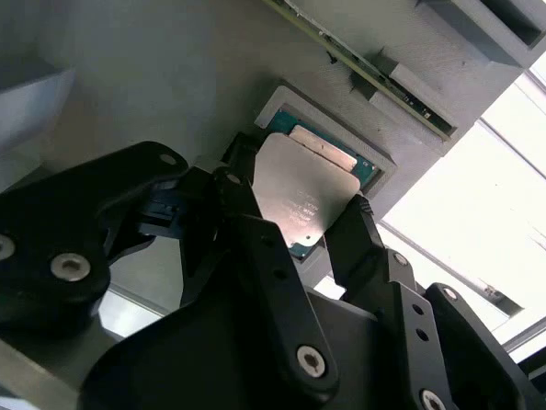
Along the camera's viewing axis, the cpu at (302, 190) is 14.6 centimetres out.
Between the cpu at (302, 190) and the grey holder at (210, 66), the distance is 5.9 centimetres.
The spot at pixel (233, 114) and the spot at pixel (179, 120) sit about 2.2 centimetres from each other.
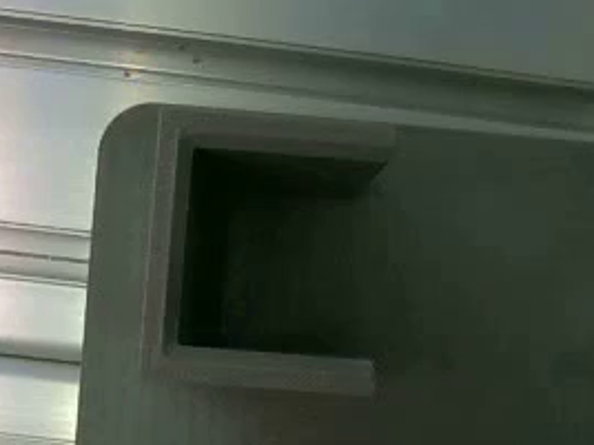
Along the camera's viewing axis, the spot at pixel (171, 94) is 17.0 centimetres out.
Between the spot at pixel (253, 83) and the spot at pixel (49, 43), the distance is 3.9 centimetres.
The spot at pixel (537, 76) and the spot at pixel (342, 423) sit about 7.7 centimetres from each other.
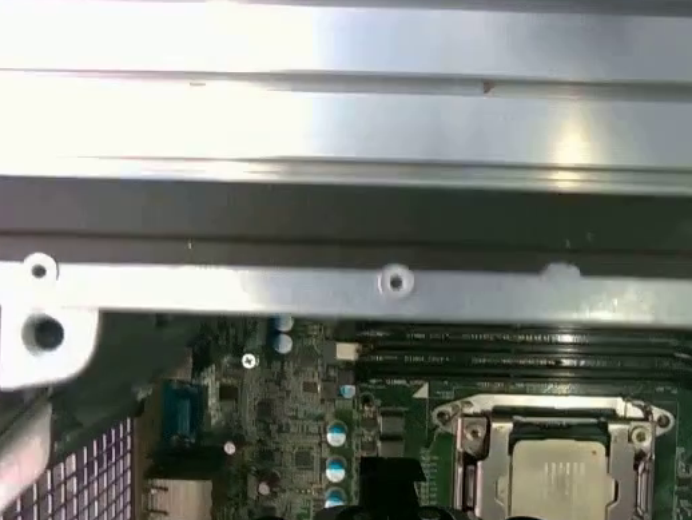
Along the camera's viewing axis, the cpu at (553, 473) is 21.5 centimetres out.
Between the spot at pixel (343, 519) and the cpu at (553, 473), the distance is 14.1 centimetres.
The spot at pixel (54, 362) and the spot at pixel (82, 58) sit about 21.3 centimetres from each other.
